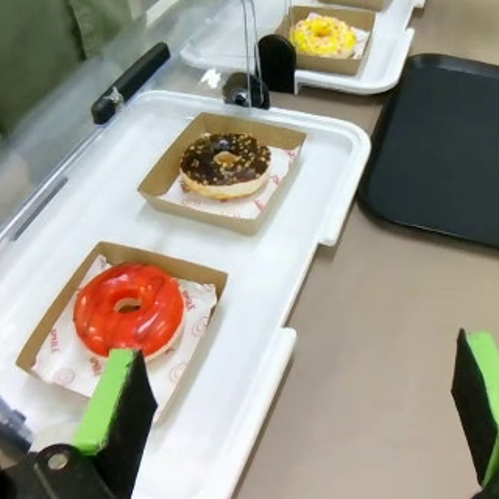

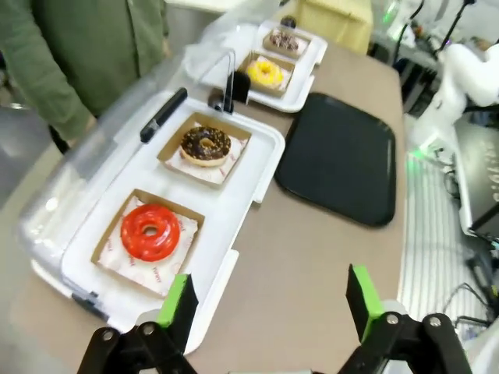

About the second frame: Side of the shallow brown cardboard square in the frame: left.
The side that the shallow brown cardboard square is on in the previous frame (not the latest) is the left.
